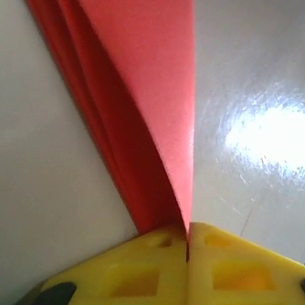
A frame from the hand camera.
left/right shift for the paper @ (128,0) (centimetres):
1.1 left
